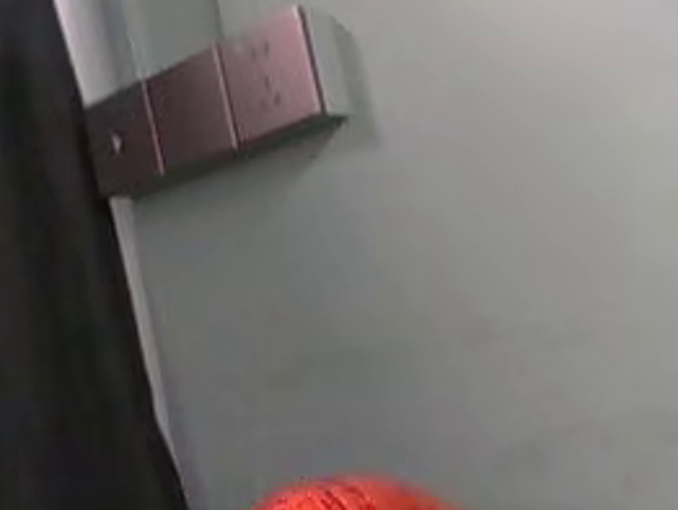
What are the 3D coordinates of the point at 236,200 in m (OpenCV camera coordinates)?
(-0.089, -0.047, 0.878)

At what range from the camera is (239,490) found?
907 mm

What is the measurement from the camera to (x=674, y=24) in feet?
2.148

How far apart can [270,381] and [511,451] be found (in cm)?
22.6

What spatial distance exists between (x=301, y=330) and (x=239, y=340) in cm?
7.1

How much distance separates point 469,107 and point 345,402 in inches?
10.16

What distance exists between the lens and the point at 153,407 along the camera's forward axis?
0.934 metres

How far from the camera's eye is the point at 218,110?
0.823m

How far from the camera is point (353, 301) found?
81.7 centimetres

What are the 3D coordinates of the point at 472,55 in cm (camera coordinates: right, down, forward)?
(9.5, -14.3, 73.8)

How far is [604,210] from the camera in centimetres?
69.2

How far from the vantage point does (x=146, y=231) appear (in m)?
0.949

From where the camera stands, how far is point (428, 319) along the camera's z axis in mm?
779

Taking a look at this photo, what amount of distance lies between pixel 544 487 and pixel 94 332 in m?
0.421

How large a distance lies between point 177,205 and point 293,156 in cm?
14.1

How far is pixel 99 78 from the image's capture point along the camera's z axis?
0.935 m

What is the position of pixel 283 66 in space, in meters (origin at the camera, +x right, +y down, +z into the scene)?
(-0.043, -0.145, 0.781)

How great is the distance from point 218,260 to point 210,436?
16.2 cm
